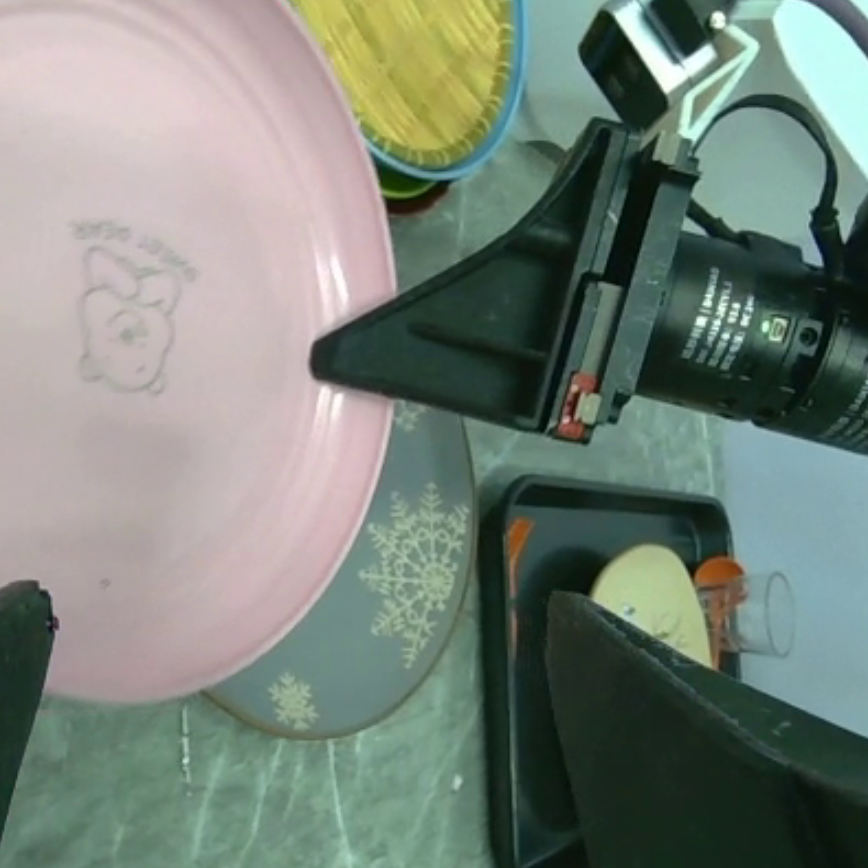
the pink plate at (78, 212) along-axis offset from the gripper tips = 10.9 centimeters.
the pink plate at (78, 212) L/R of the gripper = Left.
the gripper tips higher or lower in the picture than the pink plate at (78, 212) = Lower.
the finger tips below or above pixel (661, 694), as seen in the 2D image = Above.
